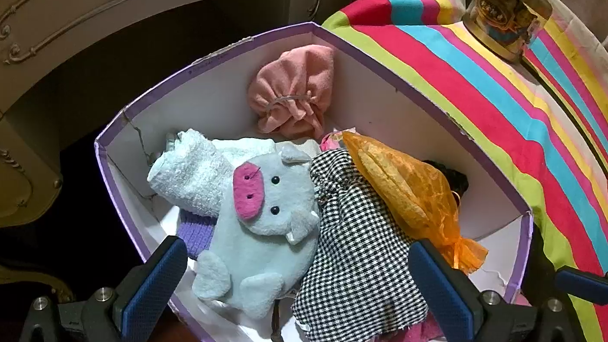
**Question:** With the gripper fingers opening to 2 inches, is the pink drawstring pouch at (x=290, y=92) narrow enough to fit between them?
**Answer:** No

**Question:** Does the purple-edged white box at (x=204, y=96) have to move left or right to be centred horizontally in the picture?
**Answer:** right

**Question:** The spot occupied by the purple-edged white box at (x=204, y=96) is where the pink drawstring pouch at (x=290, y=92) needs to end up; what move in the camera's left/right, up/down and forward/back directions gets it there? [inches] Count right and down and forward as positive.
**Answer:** [-3.3, 0.2, -0.7]

